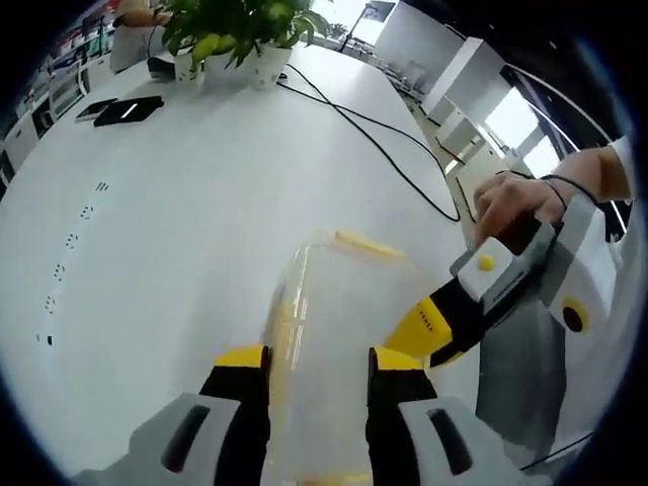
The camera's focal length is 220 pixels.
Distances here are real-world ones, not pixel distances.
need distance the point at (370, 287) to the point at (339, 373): 98mm
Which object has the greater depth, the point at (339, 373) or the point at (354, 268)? The point at (354, 268)
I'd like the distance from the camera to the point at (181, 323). 148mm
